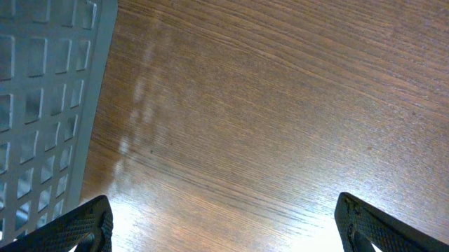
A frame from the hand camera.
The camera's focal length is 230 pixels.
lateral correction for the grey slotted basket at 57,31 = Left
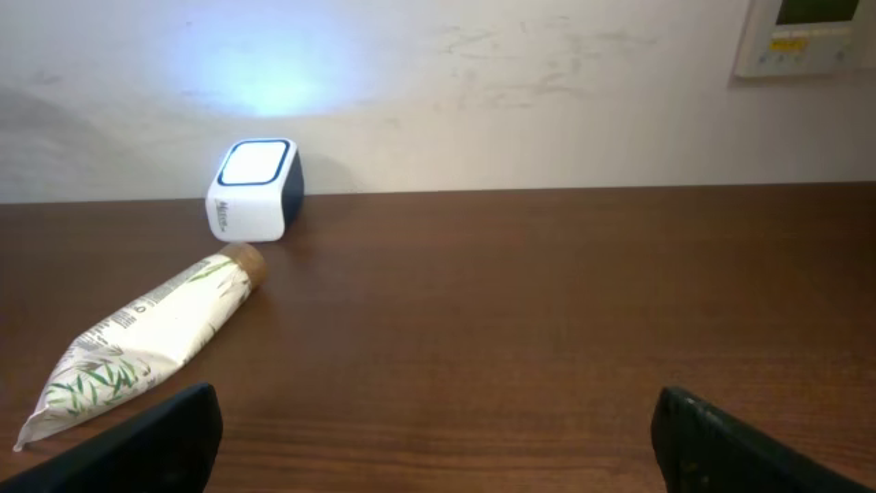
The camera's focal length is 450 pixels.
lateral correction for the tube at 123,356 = Left
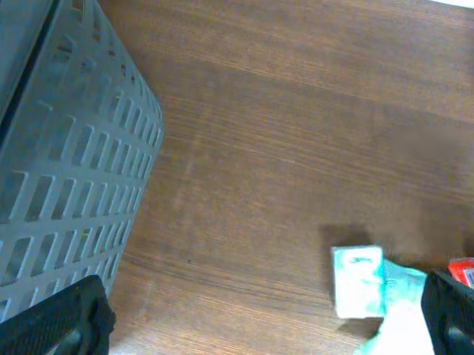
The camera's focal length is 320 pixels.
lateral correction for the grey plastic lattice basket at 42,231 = Left
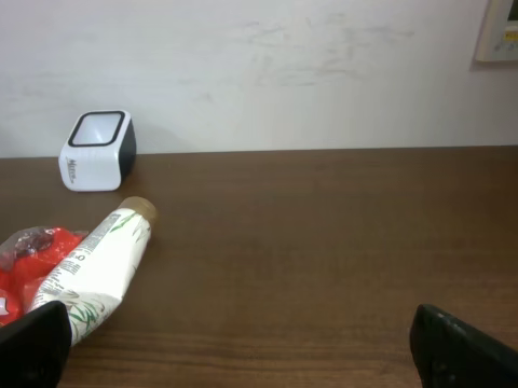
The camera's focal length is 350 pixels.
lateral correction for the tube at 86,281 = Left
